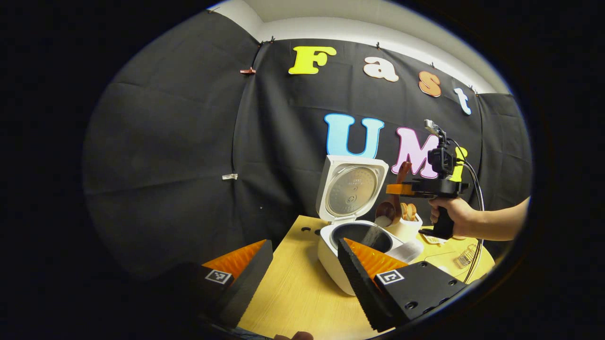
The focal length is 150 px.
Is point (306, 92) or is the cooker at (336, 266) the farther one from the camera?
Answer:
point (306, 92)
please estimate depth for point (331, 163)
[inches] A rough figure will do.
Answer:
16
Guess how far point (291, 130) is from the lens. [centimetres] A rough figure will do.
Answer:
79
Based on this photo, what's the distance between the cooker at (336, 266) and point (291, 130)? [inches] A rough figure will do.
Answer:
29
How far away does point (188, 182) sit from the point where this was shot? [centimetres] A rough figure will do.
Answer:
52
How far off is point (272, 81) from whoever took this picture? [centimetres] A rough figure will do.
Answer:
74
